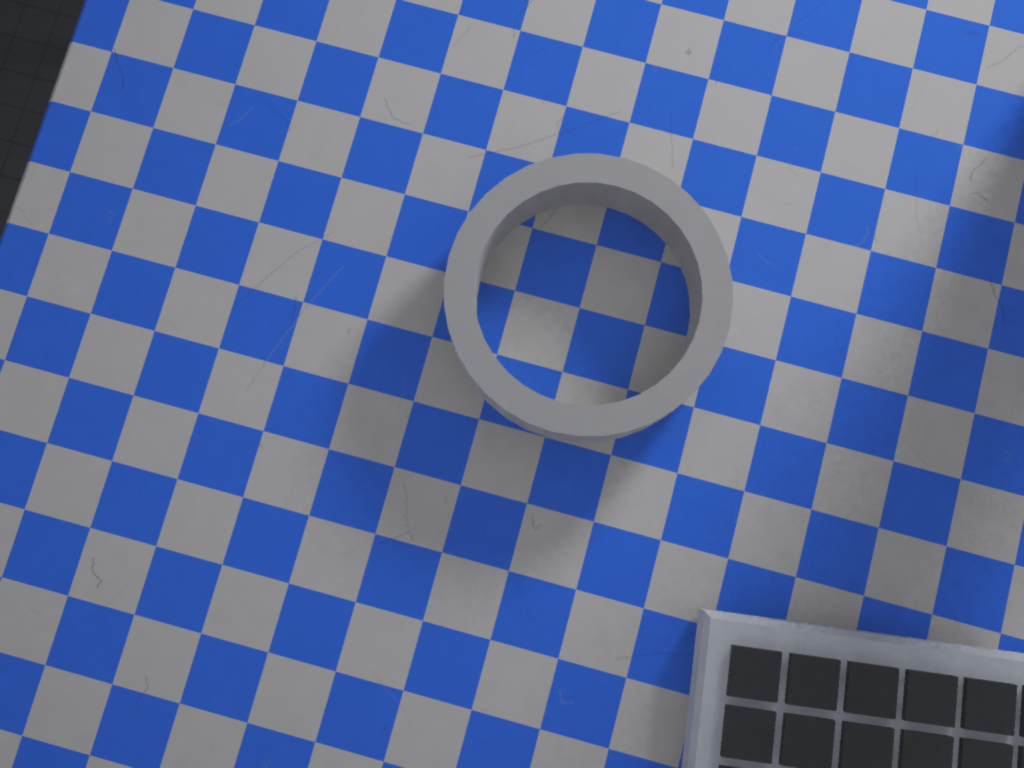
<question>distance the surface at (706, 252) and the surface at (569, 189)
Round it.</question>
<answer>0.05 metres</answer>
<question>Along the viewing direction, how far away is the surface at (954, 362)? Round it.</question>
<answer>0.36 metres</answer>
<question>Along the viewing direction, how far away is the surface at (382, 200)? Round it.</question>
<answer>0.37 metres</answer>
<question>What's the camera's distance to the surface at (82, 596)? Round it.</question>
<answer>0.35 metres</answer>
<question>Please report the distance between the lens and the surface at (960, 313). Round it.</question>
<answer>0.36 metres</answer>
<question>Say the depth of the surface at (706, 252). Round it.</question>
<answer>0.34 metres</answer>
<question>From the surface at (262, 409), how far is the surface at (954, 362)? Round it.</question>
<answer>0.24 metres</answer>
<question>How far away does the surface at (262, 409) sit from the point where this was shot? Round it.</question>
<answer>0.36 metres</answer>
